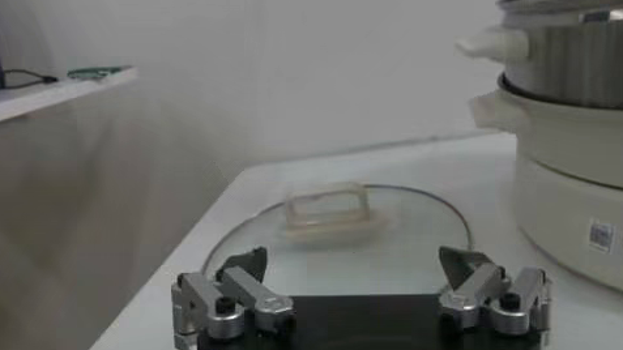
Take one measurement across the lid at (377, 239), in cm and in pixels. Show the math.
Real span: about 28.4 cm
Opposite edges: (223, 239), (469, 239)
Apparent span = 469 - 223 = 246 px
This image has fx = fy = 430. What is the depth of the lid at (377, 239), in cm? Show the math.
Distance from the camera = focal length * real span / apparent span = 430 * 28.4 / 246 = 49.6 cm
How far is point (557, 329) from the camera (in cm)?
30.2
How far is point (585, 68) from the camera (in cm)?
28.1
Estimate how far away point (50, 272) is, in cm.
93.9
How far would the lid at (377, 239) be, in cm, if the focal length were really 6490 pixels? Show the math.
Distance from the camera = focal length * real span / apparent span = 6490 * 28.4 / 246 = 749.3 cm
